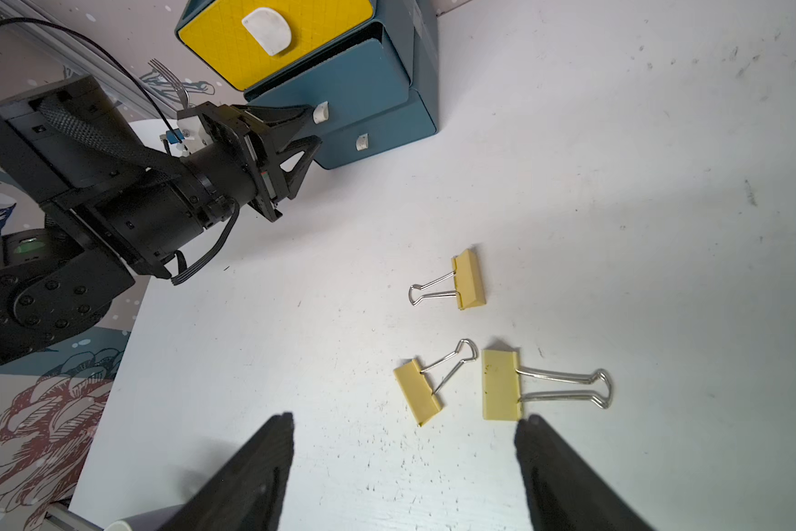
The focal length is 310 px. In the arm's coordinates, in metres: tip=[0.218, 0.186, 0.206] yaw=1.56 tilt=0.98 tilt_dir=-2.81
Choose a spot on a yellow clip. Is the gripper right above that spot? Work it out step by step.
Yellow clip: pixel (469, 294)
Where the gripper would land: (508, 418)
Gap right in the picture ≈ -0.022 m
Gap up in the picture ≈ 0.099 m
Picture right, in the arm's axes = (cos(yaw), sin(yaw)) = (cos(1.56), sin(1.56)) = (0.011, 1.000)
Picture up, in the arm's axes = (-sin(yaw), cos(yaw)) = (-1.000, 0.011)
Move = gap right × picture right + gap up × picture up = -0.022 × (0.011, 1.000) + 0.099 × (-1.000, 0.011) = (-0.099, -0.021) m
Goal = tip + move = (0.218, 0.186) + (-0.099, -0.021) = (0.119, 0.165) m
Length of the move = √((-0.099)² + (-0.021)²) = 0.101 m
Lined up (within 0.02 m)? 0.101 ≥ 0.02, so no
